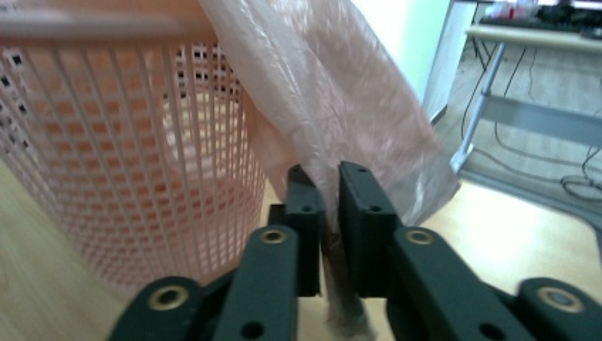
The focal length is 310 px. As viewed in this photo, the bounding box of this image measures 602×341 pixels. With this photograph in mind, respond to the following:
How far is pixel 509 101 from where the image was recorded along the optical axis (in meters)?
1.60

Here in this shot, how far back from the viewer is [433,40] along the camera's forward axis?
154.8cm

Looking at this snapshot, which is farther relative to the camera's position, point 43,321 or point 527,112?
point 527,112

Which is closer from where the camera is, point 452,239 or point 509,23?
point 452,239

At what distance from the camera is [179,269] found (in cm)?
24.5

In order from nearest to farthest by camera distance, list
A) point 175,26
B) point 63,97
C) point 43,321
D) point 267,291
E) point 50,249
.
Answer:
point 267,291
point 175,26
point 63,97
point 43,321
point 50,249

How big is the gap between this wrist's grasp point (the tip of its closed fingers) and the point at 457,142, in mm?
2137

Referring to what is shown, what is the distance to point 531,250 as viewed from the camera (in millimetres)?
376

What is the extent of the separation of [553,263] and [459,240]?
0.10 metres

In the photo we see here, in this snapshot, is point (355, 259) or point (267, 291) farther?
point (355, 259)

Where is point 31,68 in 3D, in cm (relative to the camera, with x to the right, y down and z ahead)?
(-11.9, -4.5, 13.6)

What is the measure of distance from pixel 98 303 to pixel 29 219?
0.18 meters

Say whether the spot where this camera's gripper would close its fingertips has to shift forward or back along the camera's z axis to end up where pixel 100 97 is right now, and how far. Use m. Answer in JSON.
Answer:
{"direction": "forward", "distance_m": 0.038}

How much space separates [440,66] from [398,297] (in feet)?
6.41

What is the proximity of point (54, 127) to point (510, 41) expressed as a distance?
4.867 feet

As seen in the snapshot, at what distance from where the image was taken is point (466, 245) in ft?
1.25

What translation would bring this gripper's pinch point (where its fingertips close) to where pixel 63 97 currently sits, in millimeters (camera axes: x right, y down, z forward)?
(-125, -42, 37)

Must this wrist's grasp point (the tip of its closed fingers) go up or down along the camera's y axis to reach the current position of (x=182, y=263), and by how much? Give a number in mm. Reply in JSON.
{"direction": "down", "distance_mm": 68}

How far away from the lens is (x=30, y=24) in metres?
0.11

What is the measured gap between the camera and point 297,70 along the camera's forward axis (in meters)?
0.12

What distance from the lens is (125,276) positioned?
0.796 ft

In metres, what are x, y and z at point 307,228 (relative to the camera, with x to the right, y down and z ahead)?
(0.002, 0.015, 0.078)

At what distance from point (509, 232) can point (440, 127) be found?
1.95 meters

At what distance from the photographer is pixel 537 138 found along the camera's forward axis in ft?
6.86

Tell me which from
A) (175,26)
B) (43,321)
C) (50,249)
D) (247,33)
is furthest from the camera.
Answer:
(50,249)

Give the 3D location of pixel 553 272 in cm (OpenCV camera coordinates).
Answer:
(28.8, 11.6, 34.9)

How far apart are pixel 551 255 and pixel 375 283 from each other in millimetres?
417
